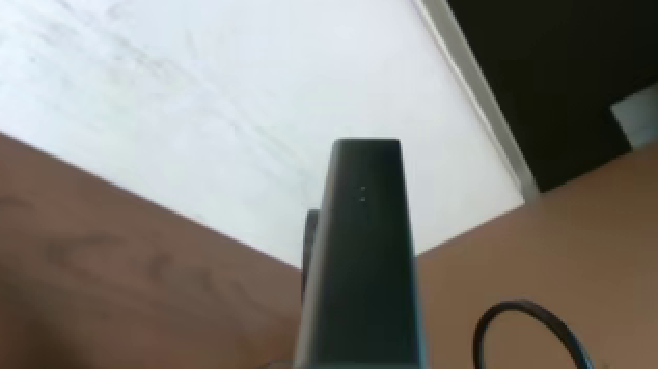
Query: Pick the farther one: the point at <1, 131> or the point at <194, 309>.
Result: I think the point at <194, 309>.
Query: Of the point at <559, 289> and the point at <345, 133>, which has the smaller depth?
Result: It looks like the point at <345, 133> is nearer.
Query: Which is farther away in this picture, the point at <102, 206> or the point at <505, 338>?
Result: Looks like the point at <505, 338>.
Query: Checking: how far is the point at <598, 243> from my camera right now? A rough figure will do.
Result: Close to 102 cm.
Query: How far would I have to move to get from the point at <102, 206> to the point at <194, 309> in a straight line? A rough figure will do.
Result: That's roughly 15 cm.
